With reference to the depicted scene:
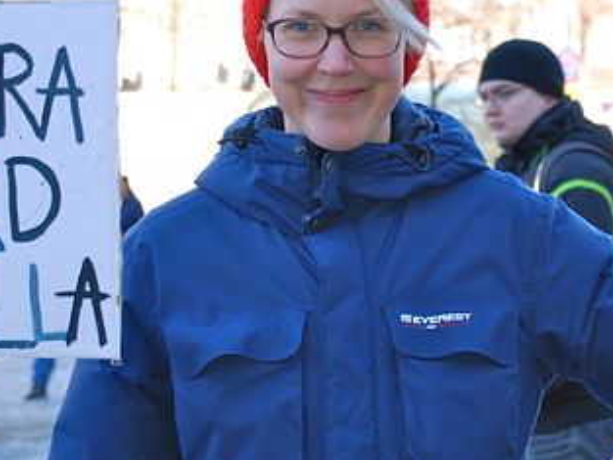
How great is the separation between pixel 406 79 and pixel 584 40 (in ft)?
147

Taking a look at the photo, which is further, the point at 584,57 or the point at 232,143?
the point at 584,57

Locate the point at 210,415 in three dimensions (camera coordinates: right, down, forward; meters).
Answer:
(-0.13, 0.25, 2.88)

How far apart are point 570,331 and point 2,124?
85cm

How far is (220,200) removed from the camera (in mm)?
3005

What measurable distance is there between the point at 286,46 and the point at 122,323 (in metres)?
0.45

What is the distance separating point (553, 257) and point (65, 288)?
26.6 inches

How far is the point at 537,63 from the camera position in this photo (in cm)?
662

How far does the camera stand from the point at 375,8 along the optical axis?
119 inches

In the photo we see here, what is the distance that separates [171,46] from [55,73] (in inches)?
1881

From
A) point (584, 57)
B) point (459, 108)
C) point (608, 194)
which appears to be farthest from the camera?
point (584, 57)

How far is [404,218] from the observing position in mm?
2961

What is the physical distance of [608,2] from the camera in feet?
154

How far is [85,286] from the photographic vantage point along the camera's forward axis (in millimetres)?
2953

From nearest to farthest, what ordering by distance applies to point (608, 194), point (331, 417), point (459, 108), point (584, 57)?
1. point (331, 417)
2. point (608, 194)
3. point (459, 108)
4. point (584, 57)

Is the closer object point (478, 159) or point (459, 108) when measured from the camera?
point (478, 159)

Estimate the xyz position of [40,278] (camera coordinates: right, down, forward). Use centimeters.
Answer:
(-37, 7, 301)

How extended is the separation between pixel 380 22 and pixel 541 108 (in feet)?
12.1

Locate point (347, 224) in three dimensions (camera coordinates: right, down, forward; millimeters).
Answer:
(56, -8, 2946)

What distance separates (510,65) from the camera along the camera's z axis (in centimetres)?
663

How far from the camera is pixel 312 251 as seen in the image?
2917mm

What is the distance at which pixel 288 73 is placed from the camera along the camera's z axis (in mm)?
3014

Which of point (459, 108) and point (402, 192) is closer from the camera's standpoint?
point (402, 192)
